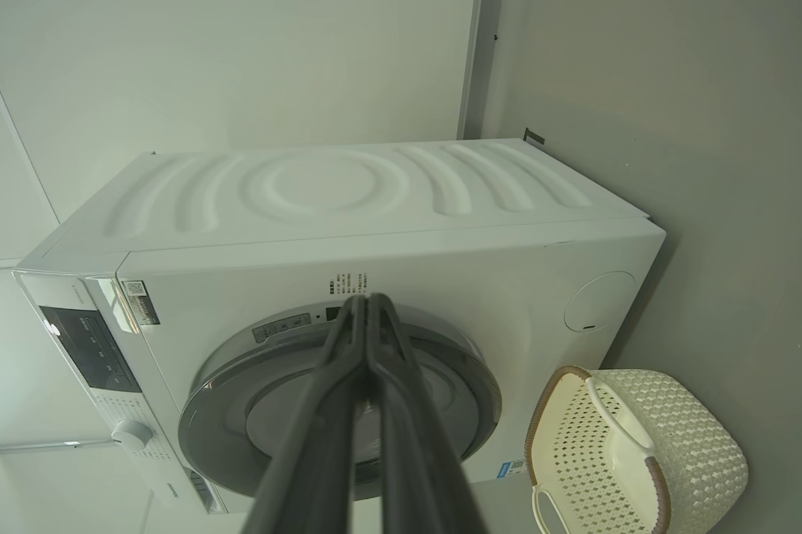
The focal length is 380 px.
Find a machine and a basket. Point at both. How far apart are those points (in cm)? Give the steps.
Machine: at (419, 281), depth ≈ 46.1 cm
Basket: at (694, 443), depth ≈ 41.8 cm
Offset in the image plane ≈ 36.1 cm
Depth offset = 46.1 - 41.8 = 4.3 cm
Total distance = sqrt(offset in the image plane^2 + depth offset^2) = sqrt(36.1^2 + 4.3^2) = 36.4 cm
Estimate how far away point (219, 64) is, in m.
0.86
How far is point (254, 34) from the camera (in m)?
0.84
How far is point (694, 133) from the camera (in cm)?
45.6
